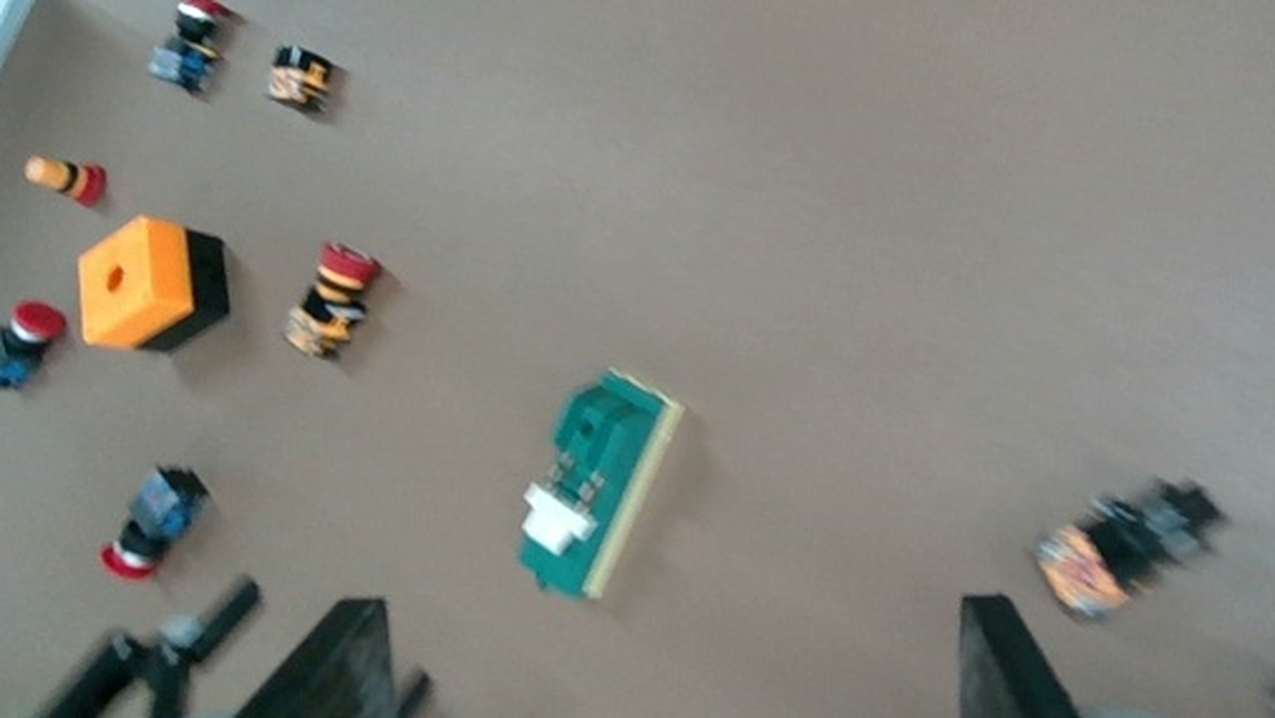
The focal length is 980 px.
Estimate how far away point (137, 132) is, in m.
0.85
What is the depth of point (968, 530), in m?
0.47
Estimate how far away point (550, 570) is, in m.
0.54
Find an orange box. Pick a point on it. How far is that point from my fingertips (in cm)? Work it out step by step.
Where the fingertips would meet: at (676, 628), depth ≈ 16.4 cm
Orange box: at (154, 283), depth ≈ 69.7 cm
Ahead = object depth - fingertip depth = 69.7 - 16.4 = 53.3 cm
Right of the fingertips ≈ -41.0 cm
Down from the fingertips ≈ -5.3 cm
Total distance = √(ahead² + right² + down²) = √(53.3² + (-41.0)² + (-5.3)²) = 67.5 cm
